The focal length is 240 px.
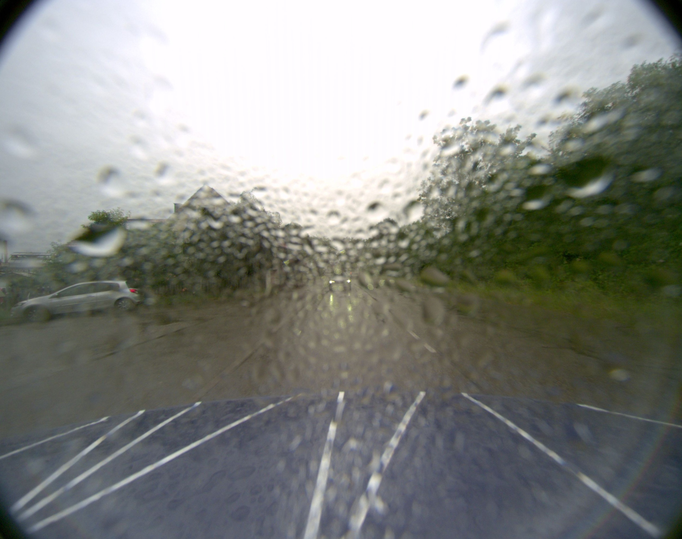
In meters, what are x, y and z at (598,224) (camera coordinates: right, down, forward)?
(8.79, -1.64, 8.21)

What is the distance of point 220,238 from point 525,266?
1698cm

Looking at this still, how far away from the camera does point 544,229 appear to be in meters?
10.7

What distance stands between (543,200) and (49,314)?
2038 cm

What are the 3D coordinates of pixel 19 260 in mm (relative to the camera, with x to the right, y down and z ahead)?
(-45754, -1668, 33992)

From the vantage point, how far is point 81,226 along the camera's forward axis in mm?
13719

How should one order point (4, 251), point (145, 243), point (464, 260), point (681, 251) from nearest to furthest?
point (681, 251) < point (4, 251) < point (145, 243) < point (464, 260)

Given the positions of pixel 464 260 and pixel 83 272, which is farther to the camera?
pixel 464 260

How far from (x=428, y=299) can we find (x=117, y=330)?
12.6m

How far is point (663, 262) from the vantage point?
644 centimetres

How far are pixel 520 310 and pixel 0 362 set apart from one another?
14.5 m

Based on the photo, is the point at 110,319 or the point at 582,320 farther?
the point at 110,319

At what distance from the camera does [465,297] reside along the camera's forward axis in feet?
42.0

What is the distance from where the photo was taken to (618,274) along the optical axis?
793cm

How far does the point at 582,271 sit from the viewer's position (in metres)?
8.86

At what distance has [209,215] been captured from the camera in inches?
629

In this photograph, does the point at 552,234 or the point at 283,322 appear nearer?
the point at 283,322

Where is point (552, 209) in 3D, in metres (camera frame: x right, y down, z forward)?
(9.09, -2.68, 10.34)

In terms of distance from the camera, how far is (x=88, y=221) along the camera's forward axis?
13918 mm

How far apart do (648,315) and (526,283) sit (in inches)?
207

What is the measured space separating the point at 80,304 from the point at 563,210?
20833 mm

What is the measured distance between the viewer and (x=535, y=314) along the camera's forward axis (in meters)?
8.20

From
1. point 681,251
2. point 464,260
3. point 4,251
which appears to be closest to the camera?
point 681,251
